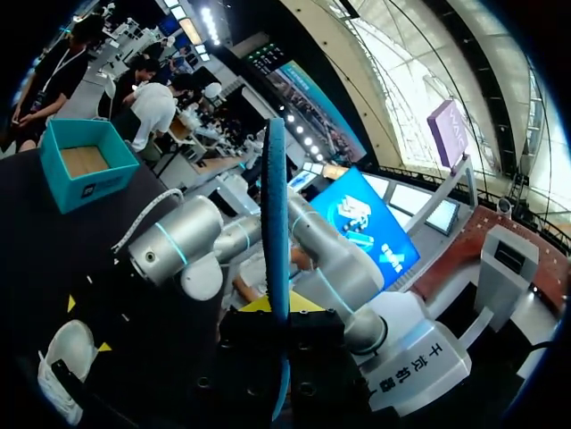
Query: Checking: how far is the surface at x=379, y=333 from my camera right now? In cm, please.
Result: 37.7 centimeters
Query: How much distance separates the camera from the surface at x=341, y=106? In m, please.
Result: 5.074 meters
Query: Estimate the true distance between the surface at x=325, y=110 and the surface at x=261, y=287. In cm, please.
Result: 586.8 centimeters
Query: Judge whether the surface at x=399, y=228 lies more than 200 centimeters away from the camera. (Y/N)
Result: N
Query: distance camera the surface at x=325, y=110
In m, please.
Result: 5.274 meters
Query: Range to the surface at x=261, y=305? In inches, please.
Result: 3.7 inches
